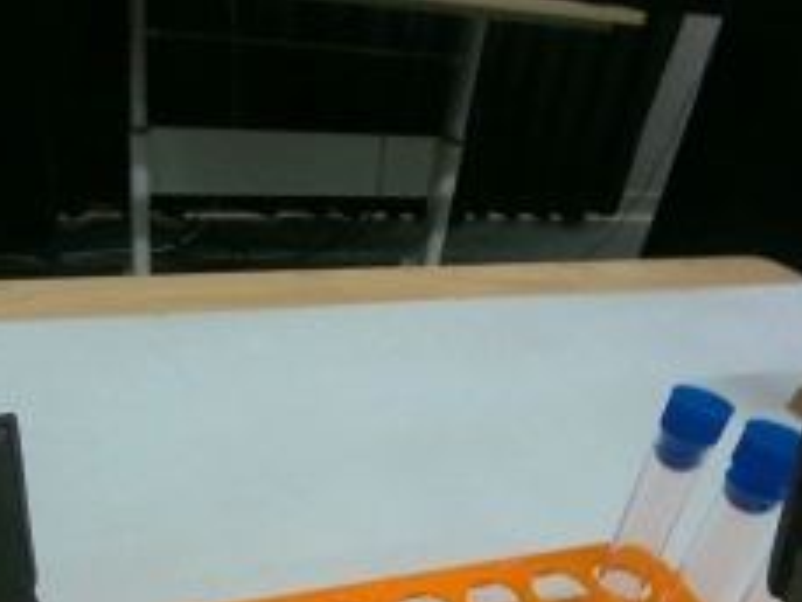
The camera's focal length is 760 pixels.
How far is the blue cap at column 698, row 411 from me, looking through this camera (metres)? 0.197m
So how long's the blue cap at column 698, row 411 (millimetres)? 22mm
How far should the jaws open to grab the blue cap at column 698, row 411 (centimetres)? 1.4cm
